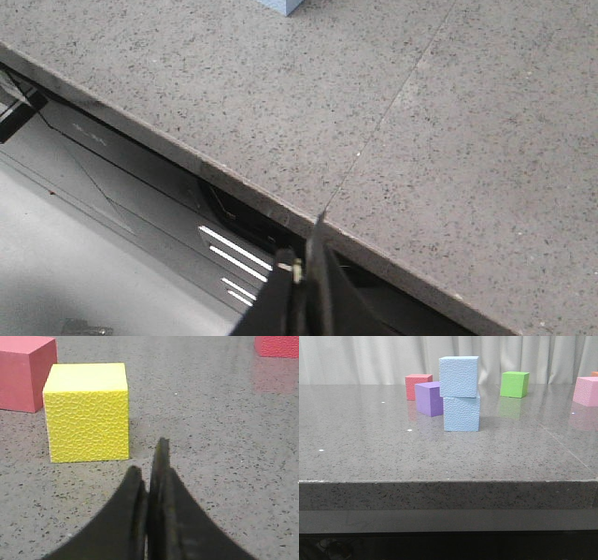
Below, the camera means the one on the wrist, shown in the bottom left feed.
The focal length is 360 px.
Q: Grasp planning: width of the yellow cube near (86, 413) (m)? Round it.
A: 0.06m
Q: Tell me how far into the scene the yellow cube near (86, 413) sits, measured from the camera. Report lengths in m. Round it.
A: 0.27m
